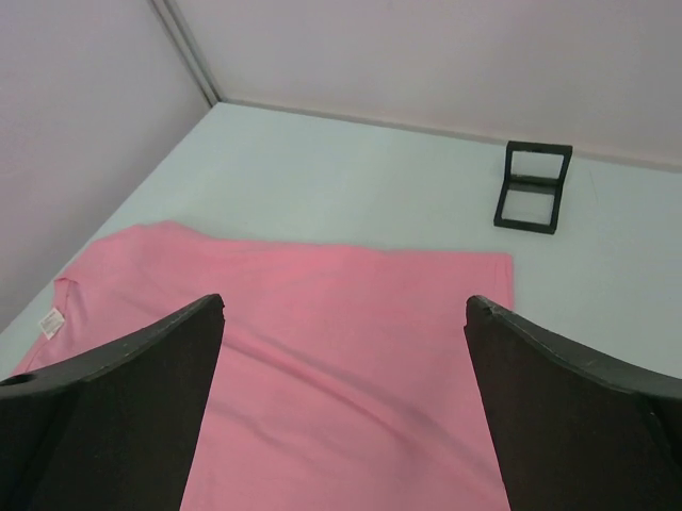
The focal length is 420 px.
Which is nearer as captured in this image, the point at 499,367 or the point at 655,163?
the point at 499,367

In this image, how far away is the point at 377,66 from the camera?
0.580 metres

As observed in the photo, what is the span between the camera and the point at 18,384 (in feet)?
0.243

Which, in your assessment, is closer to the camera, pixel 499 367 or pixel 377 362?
pixel 499 367

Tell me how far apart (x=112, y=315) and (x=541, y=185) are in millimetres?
589

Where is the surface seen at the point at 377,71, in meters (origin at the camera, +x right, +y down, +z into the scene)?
(0.045, -0.264, 0.588)

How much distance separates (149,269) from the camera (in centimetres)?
58.1

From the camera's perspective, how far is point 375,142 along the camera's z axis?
0.649 m

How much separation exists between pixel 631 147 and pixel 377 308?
367mm

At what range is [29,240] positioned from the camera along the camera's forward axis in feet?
2.026

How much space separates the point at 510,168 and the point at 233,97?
1.784ft

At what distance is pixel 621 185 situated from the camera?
49.5 centimetres

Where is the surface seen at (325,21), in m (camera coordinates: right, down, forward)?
(-0.027, -0.320, 0.560)

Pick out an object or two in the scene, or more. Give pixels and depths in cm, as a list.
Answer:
- garment [352,351]: 45.4 cm

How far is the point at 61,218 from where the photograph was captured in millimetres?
647

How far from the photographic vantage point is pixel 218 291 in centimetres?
54.8

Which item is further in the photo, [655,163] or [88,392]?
[655,163]

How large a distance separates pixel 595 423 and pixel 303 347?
0.416 meters
